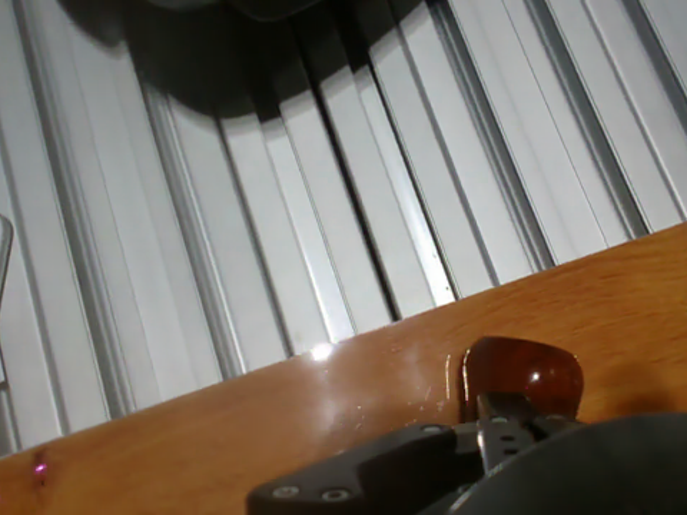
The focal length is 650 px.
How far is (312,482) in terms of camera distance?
114mm

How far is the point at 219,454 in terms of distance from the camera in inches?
10.16

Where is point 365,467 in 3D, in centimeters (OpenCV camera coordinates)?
(0.4, 3.9, 12.0)

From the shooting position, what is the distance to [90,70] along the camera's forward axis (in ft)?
0.991

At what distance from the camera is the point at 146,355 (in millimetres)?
271

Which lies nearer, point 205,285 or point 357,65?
point 205,285

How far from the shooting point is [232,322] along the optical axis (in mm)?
273

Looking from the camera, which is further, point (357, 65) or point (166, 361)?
point (357, 65)

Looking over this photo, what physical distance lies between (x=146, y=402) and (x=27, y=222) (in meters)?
0.093

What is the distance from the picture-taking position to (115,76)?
0.988ft

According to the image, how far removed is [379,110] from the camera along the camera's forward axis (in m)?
0.295

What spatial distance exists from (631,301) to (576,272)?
0.086 ft

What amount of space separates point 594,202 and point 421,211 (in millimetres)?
78

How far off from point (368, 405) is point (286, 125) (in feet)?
0.423

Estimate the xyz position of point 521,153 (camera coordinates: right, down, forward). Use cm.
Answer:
(8.1, -4.7, 28.8)

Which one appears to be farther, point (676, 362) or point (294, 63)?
point (294, 63)

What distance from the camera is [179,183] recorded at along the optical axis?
0.946 ft

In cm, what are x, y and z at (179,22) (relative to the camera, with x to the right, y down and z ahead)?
(-7.5, -10.9, 30.7)

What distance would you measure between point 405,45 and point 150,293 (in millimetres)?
160

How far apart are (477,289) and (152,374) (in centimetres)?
13.8

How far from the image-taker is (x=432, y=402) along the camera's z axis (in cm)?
26.0
